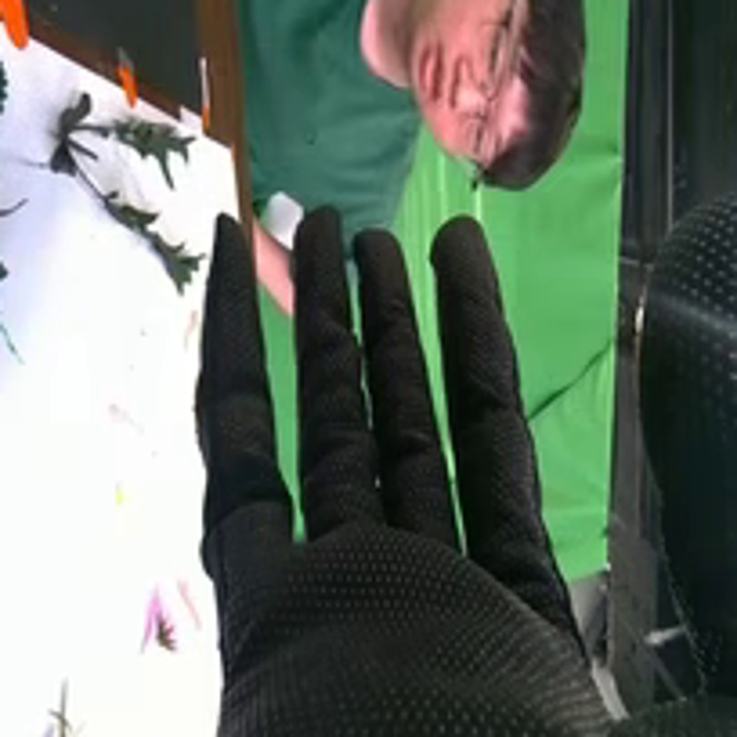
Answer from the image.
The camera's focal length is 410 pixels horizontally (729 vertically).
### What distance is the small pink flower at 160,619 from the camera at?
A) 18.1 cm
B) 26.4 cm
B

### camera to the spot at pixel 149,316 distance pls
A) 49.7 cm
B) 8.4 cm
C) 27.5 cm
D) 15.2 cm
C

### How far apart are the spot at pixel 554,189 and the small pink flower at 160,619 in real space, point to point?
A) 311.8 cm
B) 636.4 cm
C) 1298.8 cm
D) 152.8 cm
D

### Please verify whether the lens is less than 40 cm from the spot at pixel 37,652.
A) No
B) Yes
B

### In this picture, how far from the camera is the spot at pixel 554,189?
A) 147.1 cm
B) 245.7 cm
A

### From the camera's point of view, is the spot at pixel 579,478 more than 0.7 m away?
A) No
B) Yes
B

